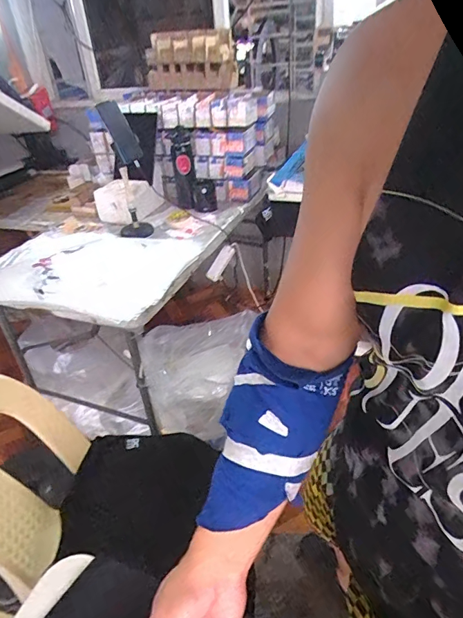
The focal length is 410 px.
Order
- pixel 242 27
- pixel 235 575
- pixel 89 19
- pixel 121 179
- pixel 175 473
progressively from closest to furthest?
pixel 235 575 → pixel 175 473 → pixel 121 179 → pixel 242 27 → pixel 89 19

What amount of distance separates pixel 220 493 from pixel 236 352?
3.451 feet

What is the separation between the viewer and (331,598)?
1115 millimetres

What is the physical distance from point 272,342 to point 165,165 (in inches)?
52.76

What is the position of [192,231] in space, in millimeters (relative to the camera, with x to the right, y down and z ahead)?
(-130, -258, 1366)

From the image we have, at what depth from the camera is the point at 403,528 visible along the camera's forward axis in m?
0.35

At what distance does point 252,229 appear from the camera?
201.4 cm

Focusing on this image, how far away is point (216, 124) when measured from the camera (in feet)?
4.70

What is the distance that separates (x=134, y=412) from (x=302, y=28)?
2097 mm

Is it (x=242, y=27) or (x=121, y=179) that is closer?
(x=121, y=179)

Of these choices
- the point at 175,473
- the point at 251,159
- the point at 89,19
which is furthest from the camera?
the point at 89,19

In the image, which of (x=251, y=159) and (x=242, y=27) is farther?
(x=242, y=27)

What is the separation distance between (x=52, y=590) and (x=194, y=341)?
97.1cm

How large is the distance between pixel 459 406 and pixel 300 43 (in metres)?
2.40

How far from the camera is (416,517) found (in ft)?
1.08

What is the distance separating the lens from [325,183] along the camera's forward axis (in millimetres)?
279

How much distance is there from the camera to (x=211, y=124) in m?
1.46

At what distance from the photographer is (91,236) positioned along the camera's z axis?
1383 mm

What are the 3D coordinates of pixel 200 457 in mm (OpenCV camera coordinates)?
(-78, 376, 1040)

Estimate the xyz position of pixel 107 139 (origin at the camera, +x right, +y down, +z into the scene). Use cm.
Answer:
(-46.1, -63.0, 152.7)

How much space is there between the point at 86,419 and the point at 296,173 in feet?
3.94

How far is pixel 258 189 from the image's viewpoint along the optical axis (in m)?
1.64

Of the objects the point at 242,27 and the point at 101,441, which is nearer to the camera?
the point at 101,441
